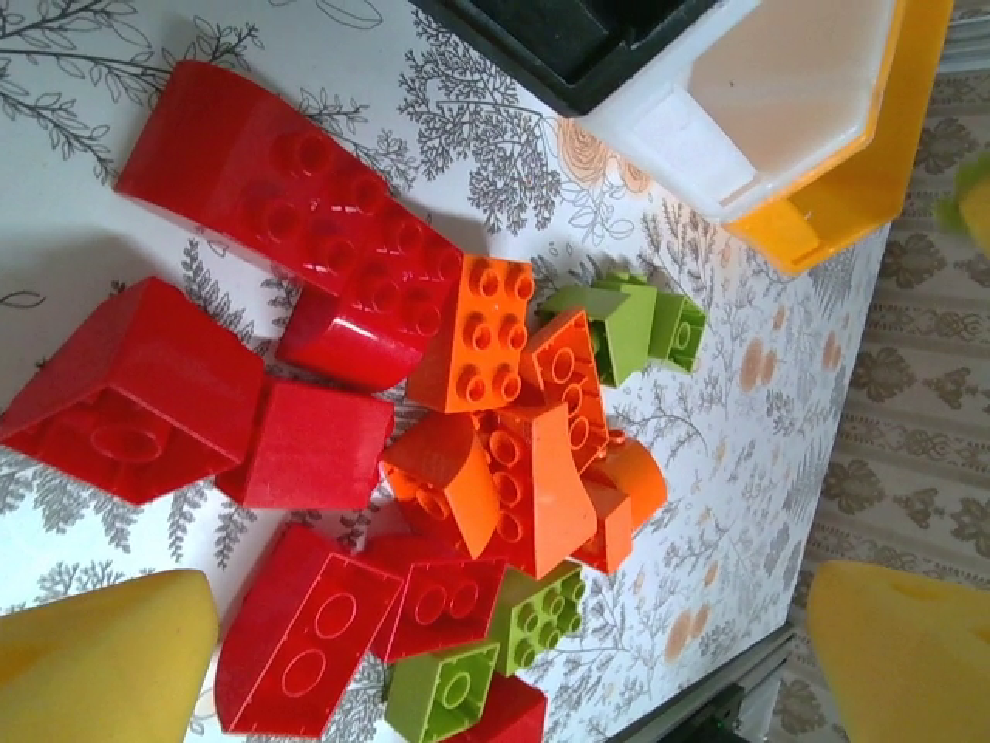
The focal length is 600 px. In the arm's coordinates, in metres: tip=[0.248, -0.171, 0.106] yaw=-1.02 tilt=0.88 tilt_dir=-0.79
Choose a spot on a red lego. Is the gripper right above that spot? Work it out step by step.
Red lego: at (139, 409)
Spot straight below the gripper: (260, 462)
Gap right in the picture ≈ -0.026 m
Gap up in the picture ≈ 0.022 m
Picture right, in the arm's axes = (cos(yaw), sin(yaw)) = (cos(-1.02), sin(-1.02)) = (0.523, -0.852)
Picture up, in the arm's axes = (-sin(yaw), cos(yaw)) = (0.852, 0.523)
Move = gap right * picture right + gap up * picture up = -0.026 * (0.523, -0.852) + 0.022 * (0.852, 0.523) = (0.005, 0.034) m
New position = tip + move = (0.248, -0.171) + (0.005, 0.034) = (0.253, -0.137) m
Distance to move = sqrt(0.005^2 + 0.034^2) = 0.034 m
Lined up (within 0.02 m)? 0.034 >= 0.02, so no
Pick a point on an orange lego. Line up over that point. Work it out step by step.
Orange lego: at (469, 370)
Spot straight below the gripper: (260, 462)
Gap right in the picture ≈ 0.065 m
Gap up in the picture ≈ 0.010 m
Picture right, in the arm's axes = (cos(yaw), sin(yaw)) = (cos(-1.02), sin(-1.02)) = (0.523, -0.852)
Picture up, in the arm's axes = (-sin(yaw), cos(yaw)) = (0.852, 0.523)
Move = gap right * picture right + gap up * picture up = 0.065 * (0.523, -0.852) + 0.010 * (0.852, 0.523) = (0.043, -0.050) m
New position = tip + move = (0.248, -0.171) + (0.043, -0.050) = (0.291, -0.221) m
Distance to move = sqrt(0.043^2 + (-0.050)^2) = 0.066 m
Lined up already (within 0.02 m)? 0.066 >= 0.02, so no
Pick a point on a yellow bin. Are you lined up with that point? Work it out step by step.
Yellow bin: at (798, 231)
Spot straight below the gripper: (260, 462)
Gap right in the picture ≈ 0.295 m
Gap up in the picture ≈ 0.042 m
Picture right, in the arm's axes = (cos(yaw), sin(yaw)) = (cos(-1.02), sin(-1.02)) = (0.523, -0.852)
Picture up, in the arm's axes = (-sin(yaw), cos(yaw)) = (0.852, 0.523)
Move = gap right * picture right + gap up * picture up = 0.295 * (0.523, -0.852) + 0.042 * (0.852, 0.523) = (0.190, -0.229) m
New position = tip + move = (0.248, -0.171) + (0.190, -0.229) = (0.438, -0.400) m
Distance to move = sqrt(0.190^2 + (-0.229)^2) = 0.298 m
Lined up (within 0.02 m)? 0.298 >= 0.02, so no
